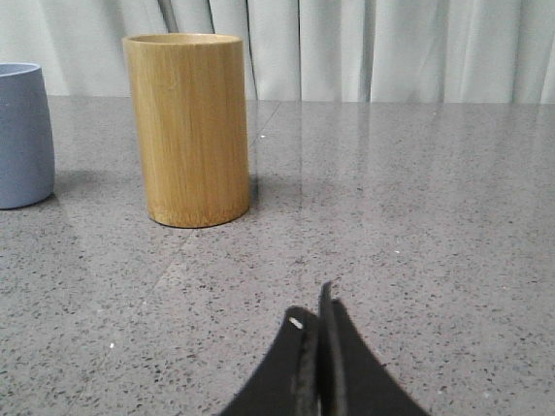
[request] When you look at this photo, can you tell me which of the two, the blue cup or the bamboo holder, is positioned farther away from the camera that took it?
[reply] The blue cup
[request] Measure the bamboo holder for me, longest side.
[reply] 14.8 cm
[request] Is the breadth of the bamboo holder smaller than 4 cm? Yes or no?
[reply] No
